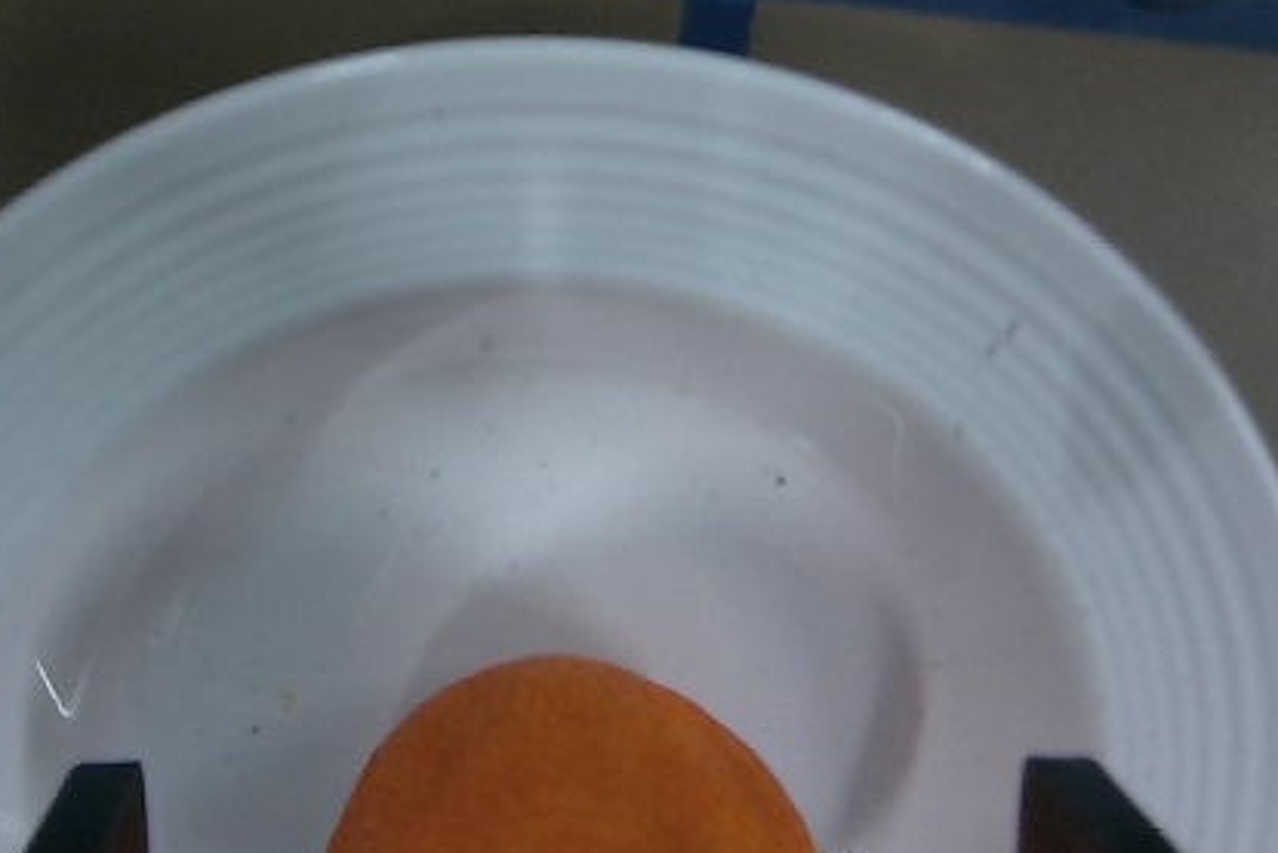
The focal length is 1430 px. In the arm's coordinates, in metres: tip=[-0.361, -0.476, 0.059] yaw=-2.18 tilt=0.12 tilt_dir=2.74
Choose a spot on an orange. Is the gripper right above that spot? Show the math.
Orange: pixel (562, 848)
Where the gripper would land: (549, 678)
Gap right in the image: about 0.000 m
Gap up in the image: about -0.010 m
Image right, in the arm's axes = (cos(yaw), sin(yaw)) = (cos(-2.18), sin(-2.18)) = (-0.572, -0.820)
Image up, in the arm's axes = (-sin(yaw), cos(yaw)) = (0.820, -0.572)
Move = gap right * image right + gap up * image up = 0.000 * (-0.572, -0.820) + (-0.010) * (0.820, -0.572) = (-0.008, 0.006) m
New position = tip + move = (-0.361, -0.476) + (-0.008, 0.006) = (-0.369, -0.470) m
Distance to move = sqrt((-0.008)^2 + 0.006^2) = 0.010 m
Lined up (within 0.02 m)? 0.010 < 0.02, so yes
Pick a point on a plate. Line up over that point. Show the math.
Plate: pixel (404, 371)
Where the gripper would land: (549, 678)
Gap right in the image: about -0.018 m
Gap up in the image: about 0.038 m
Image right, in the arm's axes = (cos(yaw), sin(yaw)) = (cos(-2.18), sin(-2.18)) = (-0.572, -0.820)
Image up, in the arm's axes = (-sin(yaw), cos(yaw)) = (0.820, -0.572)
Move = gap right * image right + gap up * image up = -0.018 * (-0.572, -0.820) + 0.038 * (0.820, -0.572) = (0.041, -0.007) m
New position = tip + move = (-0.361, -0.476) + (0.041, -0.007) = (-0.320, -0.483) m
Distance to move = sqrt(0.041^2 + (-0.007)^2) = 0.042 m
Lined up before moving (within 0.02 m)? 0.042 >= 0.02, so no
